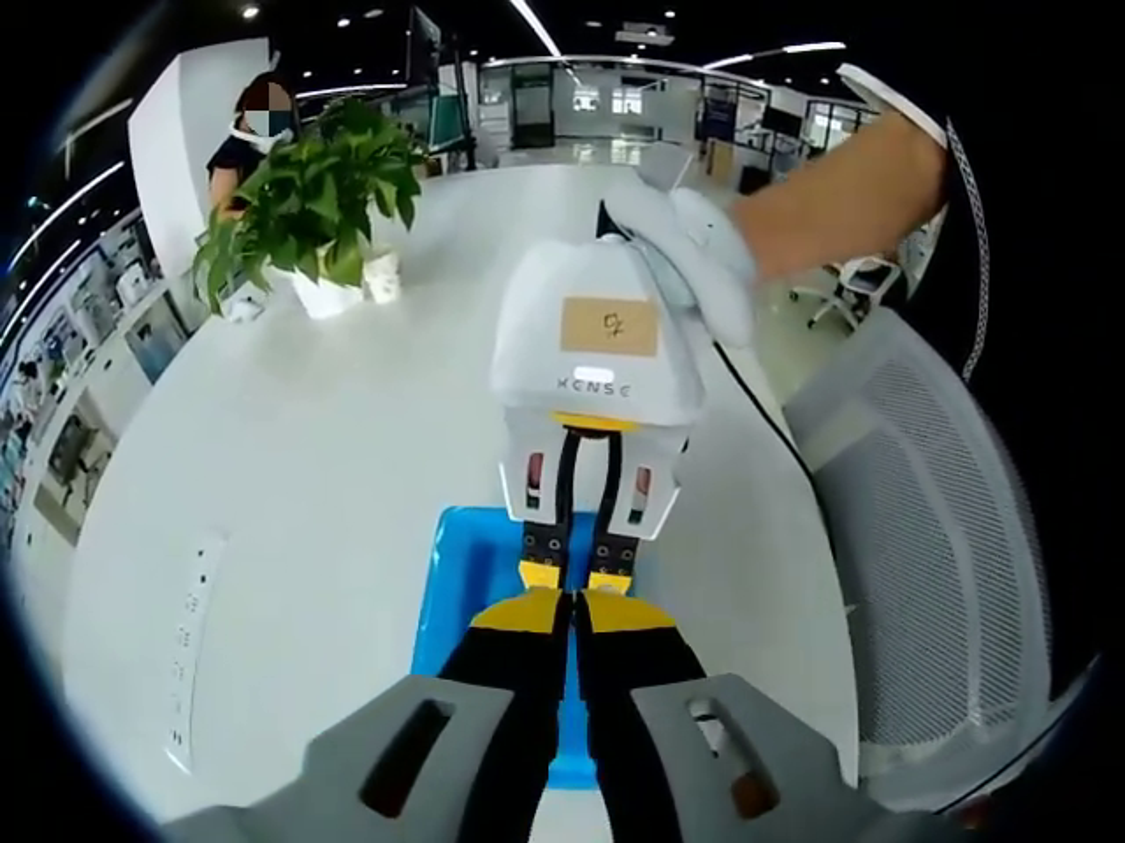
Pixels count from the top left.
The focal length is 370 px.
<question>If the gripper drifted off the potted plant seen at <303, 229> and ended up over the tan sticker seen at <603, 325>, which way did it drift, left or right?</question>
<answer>right</answer>
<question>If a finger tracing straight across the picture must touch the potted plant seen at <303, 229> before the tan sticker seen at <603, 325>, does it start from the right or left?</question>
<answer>left</answer>
